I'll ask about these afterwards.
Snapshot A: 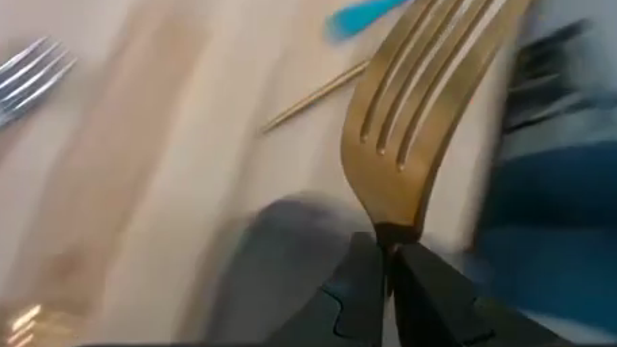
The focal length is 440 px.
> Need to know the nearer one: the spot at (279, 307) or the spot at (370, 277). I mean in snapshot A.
the spot at (370, 277)
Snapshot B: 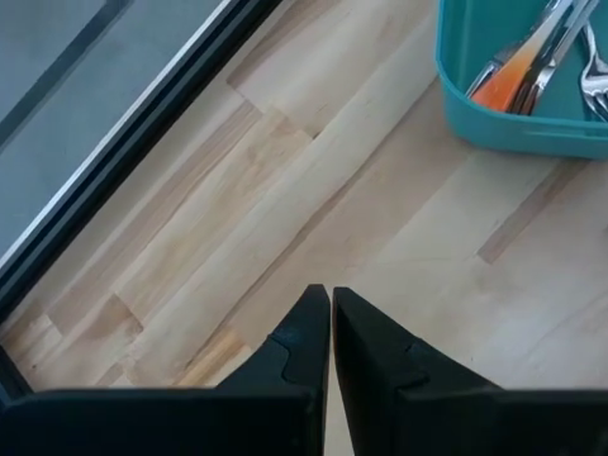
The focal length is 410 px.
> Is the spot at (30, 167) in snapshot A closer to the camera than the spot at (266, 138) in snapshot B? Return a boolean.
true
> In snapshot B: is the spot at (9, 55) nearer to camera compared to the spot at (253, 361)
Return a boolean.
false
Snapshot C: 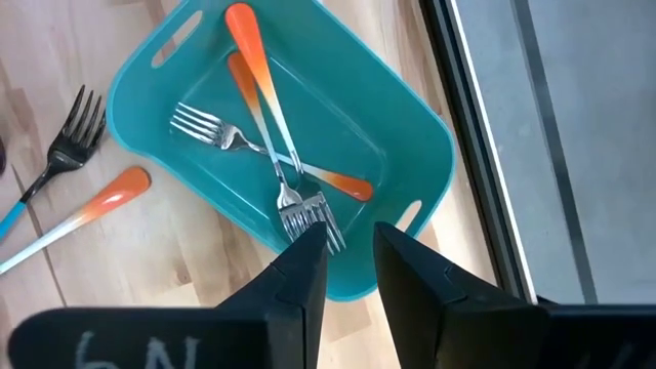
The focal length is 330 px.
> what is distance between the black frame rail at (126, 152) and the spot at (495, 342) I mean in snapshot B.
28.4 centimetres
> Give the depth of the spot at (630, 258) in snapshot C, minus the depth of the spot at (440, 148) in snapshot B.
133.6 centimetres
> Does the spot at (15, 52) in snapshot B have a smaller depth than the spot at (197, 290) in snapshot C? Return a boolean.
false
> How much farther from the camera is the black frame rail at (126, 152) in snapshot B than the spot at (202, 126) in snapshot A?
4.5 centimetres
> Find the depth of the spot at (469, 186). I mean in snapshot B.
26.7 centimetres
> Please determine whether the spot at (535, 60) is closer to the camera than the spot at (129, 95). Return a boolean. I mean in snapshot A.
false
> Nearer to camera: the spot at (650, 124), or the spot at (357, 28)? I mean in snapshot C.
the spot at (357, 28)
